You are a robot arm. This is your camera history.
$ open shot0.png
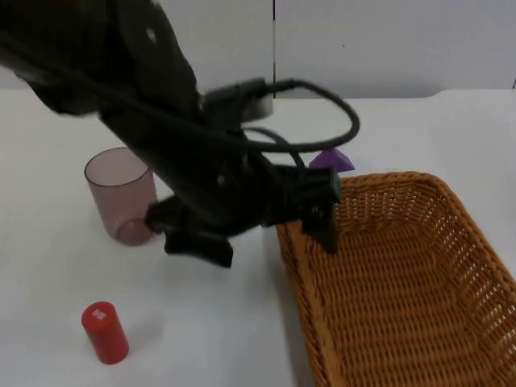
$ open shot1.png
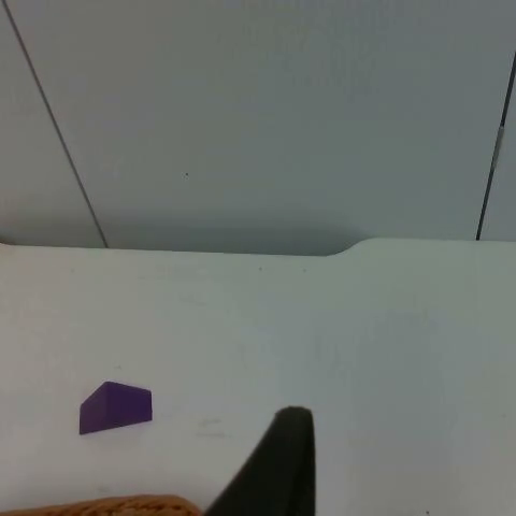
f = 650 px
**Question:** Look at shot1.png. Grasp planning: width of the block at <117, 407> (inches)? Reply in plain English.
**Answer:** Approximately 1.5 inches.

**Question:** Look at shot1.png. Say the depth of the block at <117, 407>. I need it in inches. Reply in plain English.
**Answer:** Looks like 21.5 inches.

